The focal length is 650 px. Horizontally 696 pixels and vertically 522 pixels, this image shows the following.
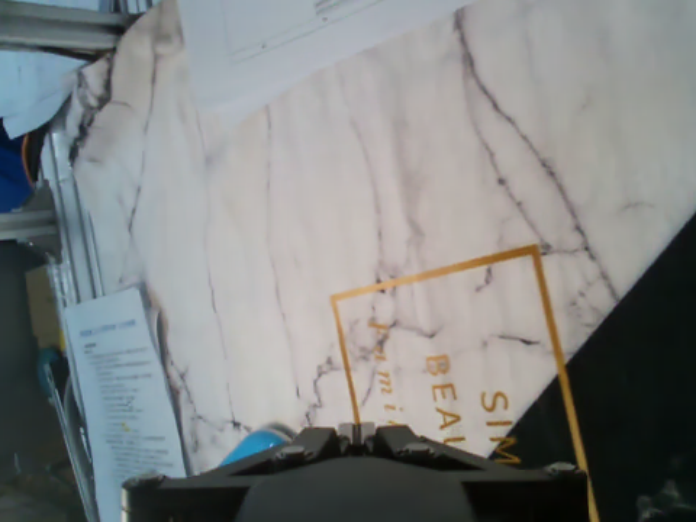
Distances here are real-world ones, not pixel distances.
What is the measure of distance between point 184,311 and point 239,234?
0.390 ft

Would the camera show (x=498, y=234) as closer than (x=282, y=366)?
Yes

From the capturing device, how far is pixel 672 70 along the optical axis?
1.007 feet

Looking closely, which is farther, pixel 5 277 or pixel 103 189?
pixel 5 277

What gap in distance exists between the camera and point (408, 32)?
405 mm

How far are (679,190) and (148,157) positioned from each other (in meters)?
0.471

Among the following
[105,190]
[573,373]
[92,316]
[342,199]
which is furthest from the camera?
[92,316]

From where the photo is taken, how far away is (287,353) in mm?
531

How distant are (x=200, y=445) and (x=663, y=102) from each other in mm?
506

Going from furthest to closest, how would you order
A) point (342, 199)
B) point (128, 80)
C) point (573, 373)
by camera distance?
point (128, 80) > point (342, 199) > point (573, 373)

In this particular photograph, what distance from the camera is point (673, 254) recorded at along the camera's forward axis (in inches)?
12.57

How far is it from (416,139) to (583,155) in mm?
109

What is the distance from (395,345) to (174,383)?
0.960 ft

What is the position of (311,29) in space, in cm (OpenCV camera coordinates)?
(-2.6, -16.2, 45.8)

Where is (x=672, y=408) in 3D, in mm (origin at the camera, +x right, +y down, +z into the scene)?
(165, 75, 331)

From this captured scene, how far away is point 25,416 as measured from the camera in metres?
2.063

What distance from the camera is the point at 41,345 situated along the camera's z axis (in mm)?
2077

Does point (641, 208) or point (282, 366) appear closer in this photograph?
point (641, 208)

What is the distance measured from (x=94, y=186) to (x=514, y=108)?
0.494 metres

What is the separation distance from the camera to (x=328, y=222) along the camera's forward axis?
47.8 centimetres

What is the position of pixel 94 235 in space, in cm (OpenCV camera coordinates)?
(-27.3, -2.8, 71.8)

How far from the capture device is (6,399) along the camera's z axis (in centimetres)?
202.1

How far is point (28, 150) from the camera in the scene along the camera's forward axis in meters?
0.798
